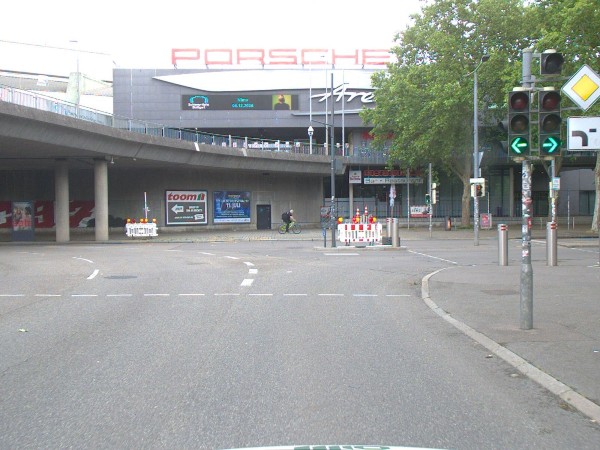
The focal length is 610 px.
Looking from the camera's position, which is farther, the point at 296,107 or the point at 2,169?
the point at 296,107

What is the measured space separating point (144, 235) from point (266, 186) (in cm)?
1623

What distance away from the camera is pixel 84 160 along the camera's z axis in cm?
4117

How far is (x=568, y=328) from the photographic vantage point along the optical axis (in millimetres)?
8010

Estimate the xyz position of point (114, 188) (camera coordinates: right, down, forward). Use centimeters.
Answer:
(-1477, -281, 4840)

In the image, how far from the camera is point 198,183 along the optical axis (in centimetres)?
5051

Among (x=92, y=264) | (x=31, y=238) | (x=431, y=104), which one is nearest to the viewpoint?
(x=92, y=264)

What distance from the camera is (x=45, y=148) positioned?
3458 centimetres

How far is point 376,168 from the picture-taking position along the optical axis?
187 ft

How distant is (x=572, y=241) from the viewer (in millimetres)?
33873

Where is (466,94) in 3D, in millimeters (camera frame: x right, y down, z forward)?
(11800, -8808, 42601)

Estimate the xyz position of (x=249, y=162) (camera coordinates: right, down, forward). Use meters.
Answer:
(-3.98, -4.76, 48.37)

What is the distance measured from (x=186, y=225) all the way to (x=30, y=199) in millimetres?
12309

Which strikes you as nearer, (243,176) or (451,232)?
(451,232)

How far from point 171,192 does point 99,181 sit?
977 centimetres

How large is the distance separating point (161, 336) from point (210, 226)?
43.7m

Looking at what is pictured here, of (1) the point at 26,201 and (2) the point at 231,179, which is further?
(2) the point at 231,179

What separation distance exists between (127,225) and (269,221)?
1692 centimetres

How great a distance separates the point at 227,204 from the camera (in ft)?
170

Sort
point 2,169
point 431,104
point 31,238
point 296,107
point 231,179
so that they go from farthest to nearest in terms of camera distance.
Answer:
1. point 296,107
2. point 231,179
3. point 2,169
4. point 431,104
5. point 31,238

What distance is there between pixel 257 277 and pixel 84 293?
4.65 metres

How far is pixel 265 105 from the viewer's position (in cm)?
6368

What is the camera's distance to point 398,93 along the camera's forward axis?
44187mm
